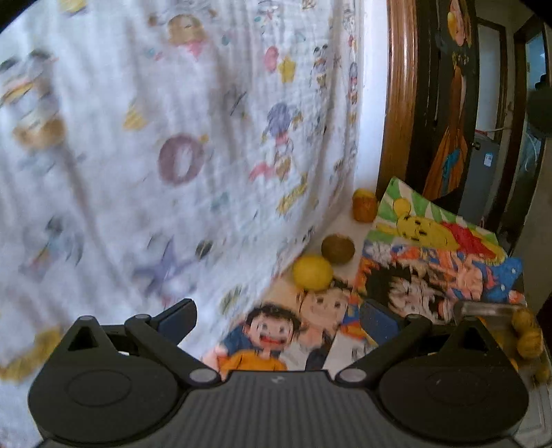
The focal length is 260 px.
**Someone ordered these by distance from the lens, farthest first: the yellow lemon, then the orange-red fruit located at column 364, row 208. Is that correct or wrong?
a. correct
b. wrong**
b

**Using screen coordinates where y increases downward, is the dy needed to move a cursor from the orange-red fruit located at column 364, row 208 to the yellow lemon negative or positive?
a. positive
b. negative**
a

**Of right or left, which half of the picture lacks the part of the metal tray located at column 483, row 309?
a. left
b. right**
a

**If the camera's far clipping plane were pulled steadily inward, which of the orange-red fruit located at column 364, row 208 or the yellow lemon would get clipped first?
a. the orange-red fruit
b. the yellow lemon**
a

